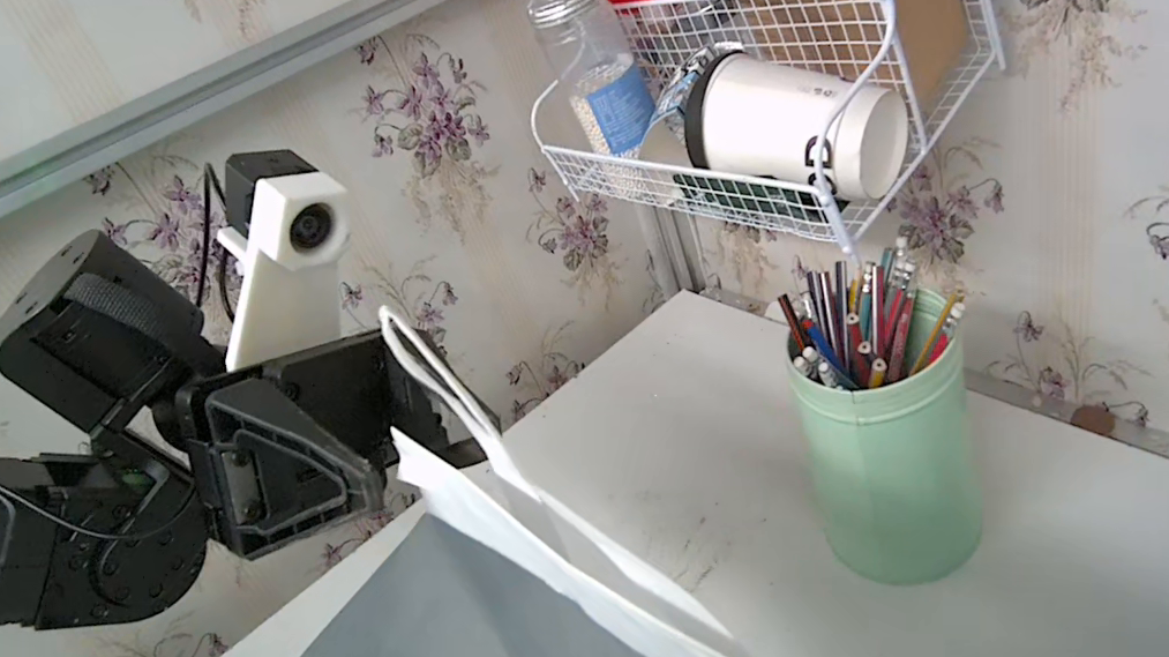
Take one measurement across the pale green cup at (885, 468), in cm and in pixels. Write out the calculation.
Real size ≈ 9.4 cm
Opposite edges: (813, 480), (969, 455)
Size in the image = √((969 − 813)² + (480 − 455)²) = 158 px
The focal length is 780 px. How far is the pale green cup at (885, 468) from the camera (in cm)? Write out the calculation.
Depth = focal length × real size / size in the image = 780 × 9.4 / 158 = 46.4 cm
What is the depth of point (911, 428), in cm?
44.8
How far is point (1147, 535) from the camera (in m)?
0.486
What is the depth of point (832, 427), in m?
0.464
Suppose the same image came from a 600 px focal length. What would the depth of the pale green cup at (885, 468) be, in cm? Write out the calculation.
Depth = focal length × real size / size in the image = 600 × 9.4 / 158 = 35.7 cm
